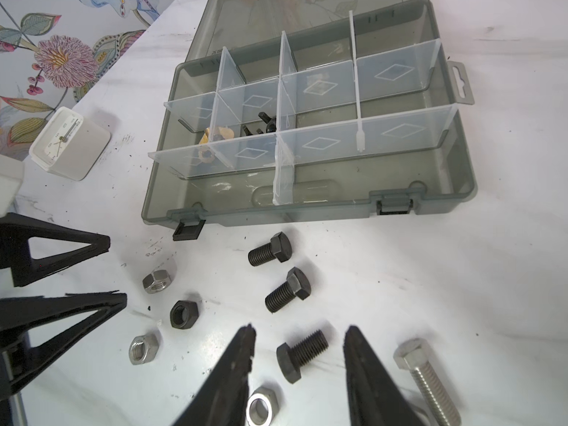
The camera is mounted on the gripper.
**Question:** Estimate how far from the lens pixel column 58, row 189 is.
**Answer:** It's roughly 400 millimeters from the lens.

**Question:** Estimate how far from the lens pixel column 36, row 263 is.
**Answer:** It's roughly 251 millimeters from the lens.

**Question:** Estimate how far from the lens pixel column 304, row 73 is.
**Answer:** It's roughly 234 millimeters from the lens.

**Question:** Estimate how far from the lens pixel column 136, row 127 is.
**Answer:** It's roughly 384 millimeters from the lens.

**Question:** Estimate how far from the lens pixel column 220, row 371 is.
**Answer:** It's roughly 73 millimeters from the lens.

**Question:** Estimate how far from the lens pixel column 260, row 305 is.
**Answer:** It's roughly 244 millimeters from the lens.

